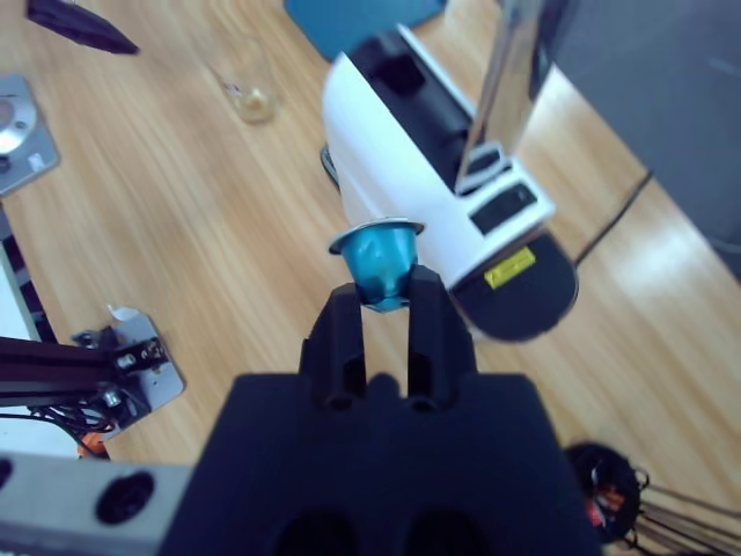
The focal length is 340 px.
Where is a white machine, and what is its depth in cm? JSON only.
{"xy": [405, 139], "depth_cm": 24.9}
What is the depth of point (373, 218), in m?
0.33
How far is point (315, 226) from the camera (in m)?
0.46
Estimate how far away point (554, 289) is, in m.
0.28
